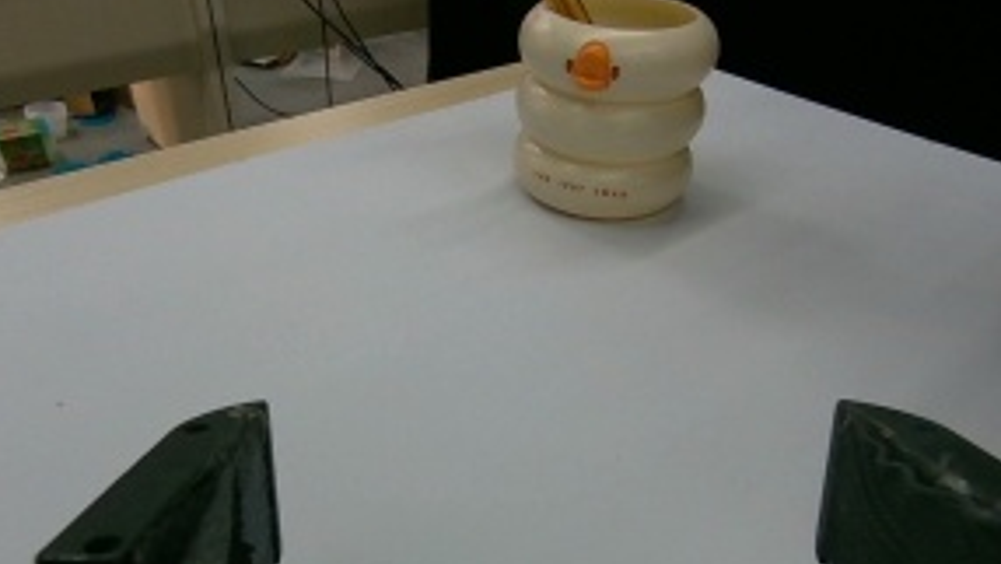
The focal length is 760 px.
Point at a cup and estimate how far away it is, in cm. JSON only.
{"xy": [614, 120], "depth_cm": 38.3}
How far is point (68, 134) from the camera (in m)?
2.183
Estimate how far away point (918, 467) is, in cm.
8.1
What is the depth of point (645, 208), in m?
0.417
